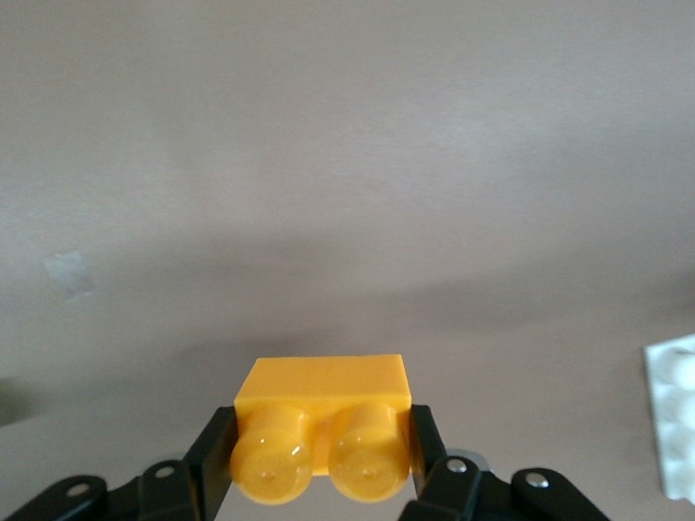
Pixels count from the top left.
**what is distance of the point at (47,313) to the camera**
The point at (47,313) appears at a camera distance of 0.276 metres.

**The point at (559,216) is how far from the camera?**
The point at (559,216) is at a depth of 0.286 metres.

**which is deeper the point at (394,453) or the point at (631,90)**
In this photo, of the point at (394,453) and the point at (631,90), the more distant one is the point at (631,90).

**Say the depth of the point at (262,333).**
The point at (262,333) has a depth from the camera of 0.287 metres.

